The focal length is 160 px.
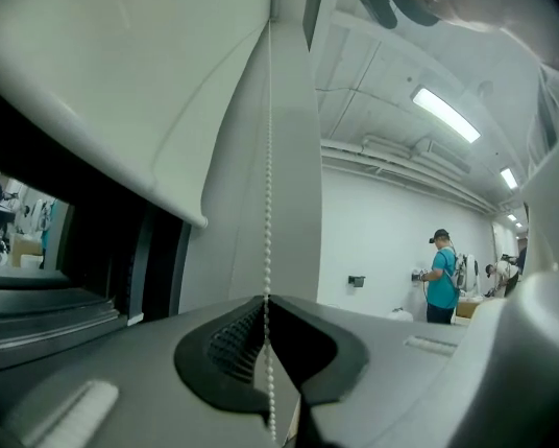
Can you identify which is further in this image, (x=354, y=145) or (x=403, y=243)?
(x=403, y=243)

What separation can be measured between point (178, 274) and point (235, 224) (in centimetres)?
12.3

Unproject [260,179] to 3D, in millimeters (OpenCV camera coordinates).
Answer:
(-35, -82, 279)

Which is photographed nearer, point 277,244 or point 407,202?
point 277,244

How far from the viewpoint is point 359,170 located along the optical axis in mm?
2029

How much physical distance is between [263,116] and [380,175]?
2369mm

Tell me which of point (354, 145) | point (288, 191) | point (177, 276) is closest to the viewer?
point (177, 276)

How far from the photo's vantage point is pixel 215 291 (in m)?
0.227

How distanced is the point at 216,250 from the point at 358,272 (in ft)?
6.634

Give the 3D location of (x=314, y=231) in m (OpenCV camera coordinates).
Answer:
(0.060, 0.013, 0.266)

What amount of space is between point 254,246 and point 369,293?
84.70 inches

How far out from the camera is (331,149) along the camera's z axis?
1.722 m

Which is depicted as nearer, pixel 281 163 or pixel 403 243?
pixel 281 163

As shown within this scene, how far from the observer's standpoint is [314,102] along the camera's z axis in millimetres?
343

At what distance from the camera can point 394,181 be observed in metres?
2.088

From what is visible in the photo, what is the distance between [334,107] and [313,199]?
1.803 meters

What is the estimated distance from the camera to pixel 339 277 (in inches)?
71.33

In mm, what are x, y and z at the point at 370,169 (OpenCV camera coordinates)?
(1322, -771, 2047)

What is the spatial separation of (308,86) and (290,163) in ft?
0.951

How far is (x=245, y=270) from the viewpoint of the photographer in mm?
240

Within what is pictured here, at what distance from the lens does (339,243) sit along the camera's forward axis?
188.9 centimetres

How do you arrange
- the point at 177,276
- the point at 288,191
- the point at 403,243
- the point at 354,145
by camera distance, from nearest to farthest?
the point at 177,276, the point at 288,191, the point at 354,145, the point at 403,243

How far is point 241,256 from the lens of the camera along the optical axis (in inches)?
9.65
